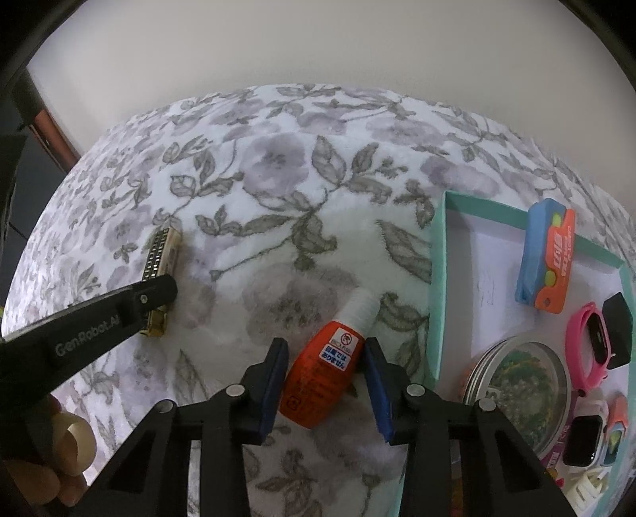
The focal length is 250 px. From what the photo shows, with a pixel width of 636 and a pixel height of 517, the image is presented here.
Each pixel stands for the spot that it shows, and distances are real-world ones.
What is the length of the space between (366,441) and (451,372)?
5.7 centimetres

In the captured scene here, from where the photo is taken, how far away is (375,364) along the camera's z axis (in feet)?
0.30

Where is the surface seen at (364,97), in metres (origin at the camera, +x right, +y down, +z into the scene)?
(0.051, -0.220, 0.231)

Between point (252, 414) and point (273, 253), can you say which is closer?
point (252, 414)

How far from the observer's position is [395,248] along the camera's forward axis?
14.6cm

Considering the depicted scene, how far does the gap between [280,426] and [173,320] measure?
96 millimetres

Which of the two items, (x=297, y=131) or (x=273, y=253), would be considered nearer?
(x=273, y=253)

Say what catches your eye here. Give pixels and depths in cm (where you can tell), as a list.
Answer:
- orange glue bottle (324,374): 10.2 cm
- flowery blanket (278,167): 18.6 cm
- green box (437,278)
- pink band (588,346)
- blue case (540,254)
- round tin (520,381): 7.9 cm

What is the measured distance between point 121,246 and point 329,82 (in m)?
0.33

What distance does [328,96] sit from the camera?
0.781 ft

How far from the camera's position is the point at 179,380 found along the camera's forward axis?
123 mm

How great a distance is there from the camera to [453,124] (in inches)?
7.86

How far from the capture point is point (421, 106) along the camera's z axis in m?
0.22

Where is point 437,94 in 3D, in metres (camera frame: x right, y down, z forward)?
(0.151, -0.243, 0.225)

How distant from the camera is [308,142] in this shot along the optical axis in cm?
18.4

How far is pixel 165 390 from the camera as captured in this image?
0.12 m

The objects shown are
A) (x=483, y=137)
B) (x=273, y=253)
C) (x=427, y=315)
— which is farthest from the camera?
(x=483, y=137)

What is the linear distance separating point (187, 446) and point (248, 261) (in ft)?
0.38
